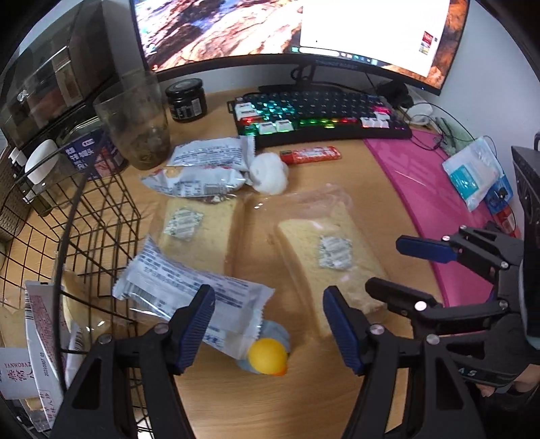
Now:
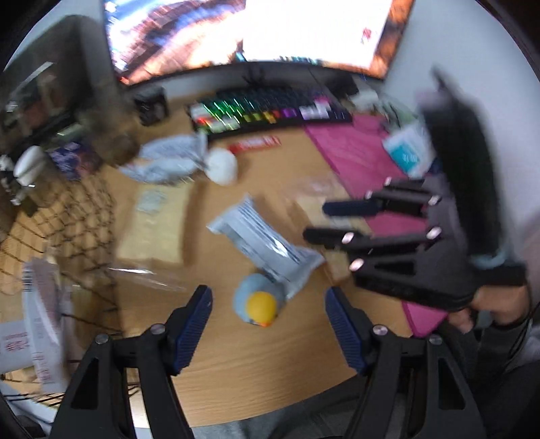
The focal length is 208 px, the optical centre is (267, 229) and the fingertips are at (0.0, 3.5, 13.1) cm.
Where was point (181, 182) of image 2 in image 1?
[223, 200]
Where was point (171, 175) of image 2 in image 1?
[210, 191]
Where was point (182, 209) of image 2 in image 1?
[224, 235]
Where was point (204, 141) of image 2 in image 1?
[251, 146]
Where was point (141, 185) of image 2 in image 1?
[171, 200]
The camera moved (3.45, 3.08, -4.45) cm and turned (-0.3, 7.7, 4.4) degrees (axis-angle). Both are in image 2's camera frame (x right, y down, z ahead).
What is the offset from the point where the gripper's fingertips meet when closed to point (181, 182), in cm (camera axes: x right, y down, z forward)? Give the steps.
Same point in image 1: (223, 200)
Lens distortion: too large to triangulate
Estimated depth ≈ 23.7 cm
Right of the camera ≈ -10.7 cm
Down from the camera ≈ -5.8 cm
From the fingertips = (right, down, depth) − fingertips = (-10.7, -5.8, 23.7) − (0.0, 3.5, 13.1) = (-10.7, -9.3, 10.6) cm
If I closed now, would that point be between the fingertips? no
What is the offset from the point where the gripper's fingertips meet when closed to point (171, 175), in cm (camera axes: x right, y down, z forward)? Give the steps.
Same point in image 1: (210, 191)
Lens distortion: too large to triangulate
Estimated depth ≈ 22.6 cm
Right of the camera ≈ -11.6 cm
Down from the camera ≈ -6.5 cm
From the fingertips = (right, down, depth) − fingertips = (-11.6, -6.5, 22.6) − (0.0, 3.5, 13.1) = (-11.6, -10.0, 9.5) cm
If I closed now, would that point be between the fingertips? no
